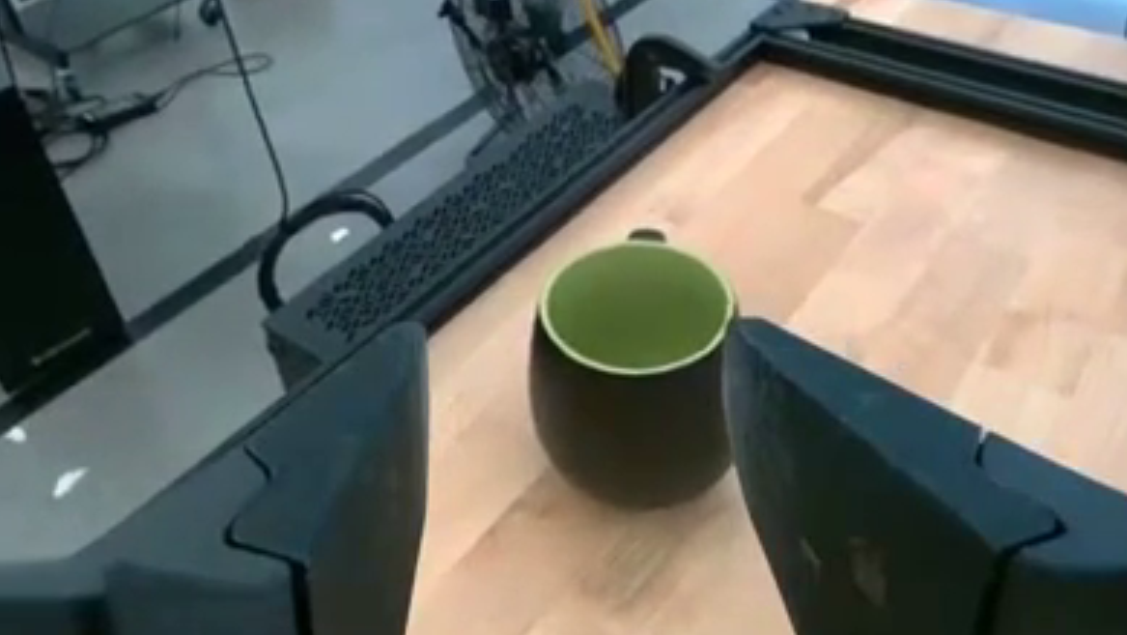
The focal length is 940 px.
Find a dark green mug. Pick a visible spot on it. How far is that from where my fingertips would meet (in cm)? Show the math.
Where the fingertips would meet: at (569, 350), depth ≈ 11.0 cm
Dark green mug: at (638, 308), depth ≈ 44.6 cm
Forward = object depth − fingertip depth = 44.6 − 11.0 = 33.6 cm
Right of the fingertips ≈ 6.4 cm
Down from the fingertips ≈ 3.9 cm
Total distance = √(forward² + right² + down²) = √(33.6² + 6.4² + 3.9²) = 34.4 cm
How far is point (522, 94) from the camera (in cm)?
204.7
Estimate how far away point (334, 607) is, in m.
0.07
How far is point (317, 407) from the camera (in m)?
0.08
